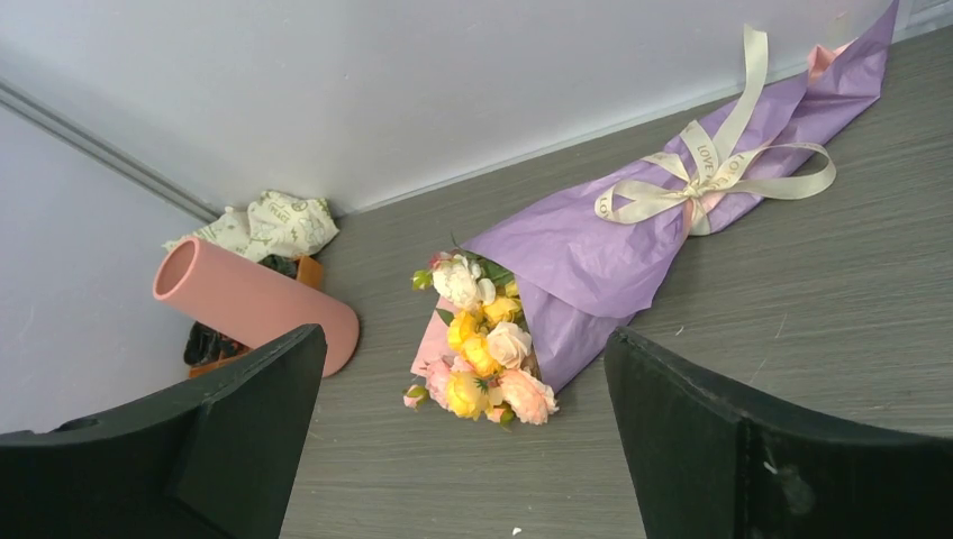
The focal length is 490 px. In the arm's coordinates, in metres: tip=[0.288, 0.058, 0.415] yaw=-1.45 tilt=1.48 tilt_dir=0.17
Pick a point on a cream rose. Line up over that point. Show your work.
Cream rose: at (507, 339)
Where the gripper would land: (693, 509)
Offset right in the picture ≈ -0.119 m
Offset up in the picture ≈ 0.150 m
Picture right, in the arm's axes = (cos(yaw), sin(yaw)) = (cos(-1.45), sin(-1.45)) = (0.121, -0.993)
Picture up, in the arm's axes = (-sin(yaw), cos(yaw)) = (0.993, 0.121)
Move = offset right × picture right + offset up × picture up = -0.119 × (0.121, -0.993) + 0.150 × (0.993, 0.121) = (0.135, 0.136) m
Target = tip + move = (0.288, 0.058) + (0.135, 0.136) = (0.423, 0.194) m
Length of the move = √(0.135² + 0.136²) = 0.192 m
Already lined up (within 0.02 m)? 0.192 ≥ 0.02, so no
